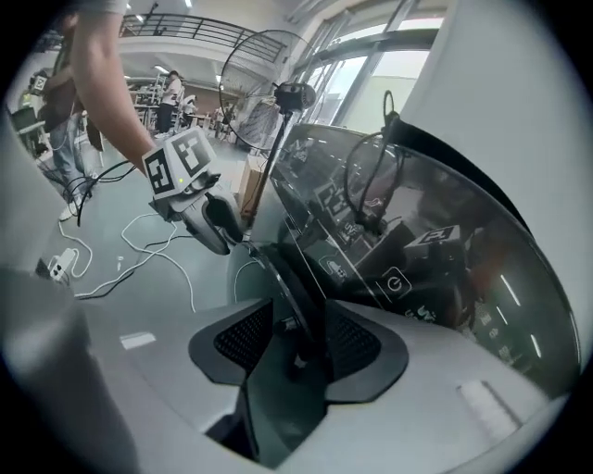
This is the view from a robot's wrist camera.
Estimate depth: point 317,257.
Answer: about 13.4 cm
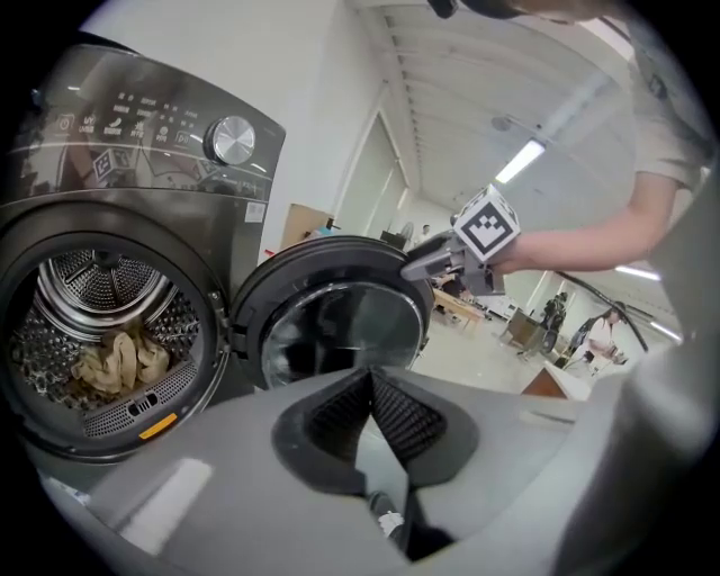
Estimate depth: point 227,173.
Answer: about 16.5 cm
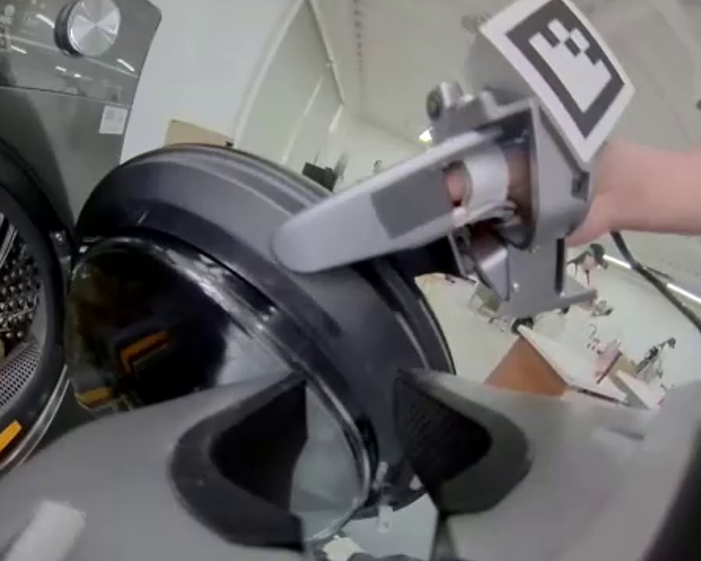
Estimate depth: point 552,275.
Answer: about 12.3 cm
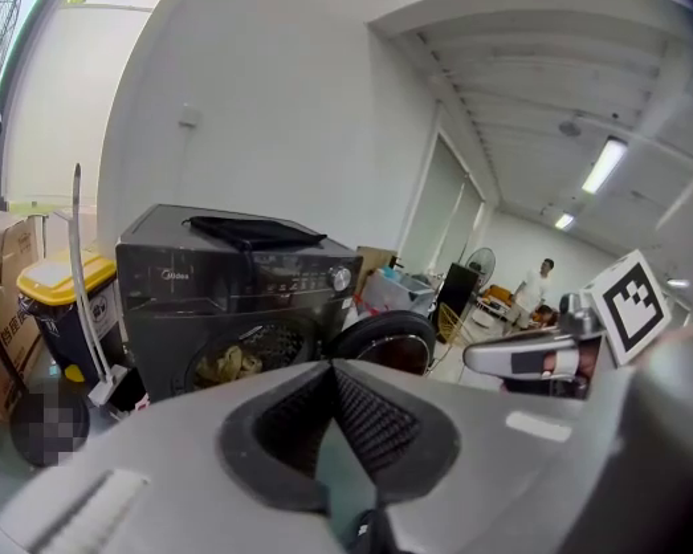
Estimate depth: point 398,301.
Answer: about 162.9 cm
